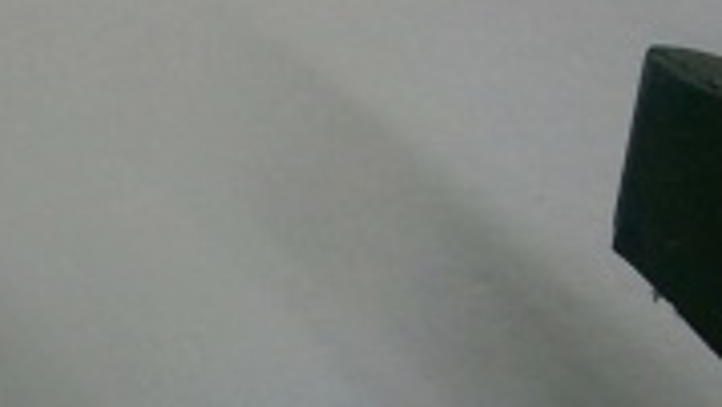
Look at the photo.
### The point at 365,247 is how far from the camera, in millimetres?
148 millimetres.

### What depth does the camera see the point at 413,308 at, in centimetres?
Estimated at 14 centimetres.

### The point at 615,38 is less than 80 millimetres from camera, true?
No.

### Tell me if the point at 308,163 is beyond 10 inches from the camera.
No.

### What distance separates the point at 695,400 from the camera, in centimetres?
Roughly 13 centimetres from the viewpoint.

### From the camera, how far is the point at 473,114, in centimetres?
It's about 15 centimetres away.

